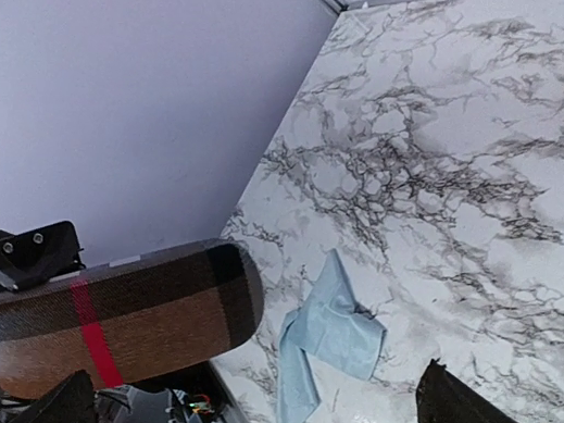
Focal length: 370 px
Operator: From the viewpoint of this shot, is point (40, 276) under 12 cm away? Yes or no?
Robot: no
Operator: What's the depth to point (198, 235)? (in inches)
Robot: 30.0 in
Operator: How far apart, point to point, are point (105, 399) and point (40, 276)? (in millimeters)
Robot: 909 mm
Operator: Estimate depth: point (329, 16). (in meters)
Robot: 0.757 m
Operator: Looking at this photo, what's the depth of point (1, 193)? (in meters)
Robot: 0.533 m
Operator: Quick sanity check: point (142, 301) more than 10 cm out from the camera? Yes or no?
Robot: yes
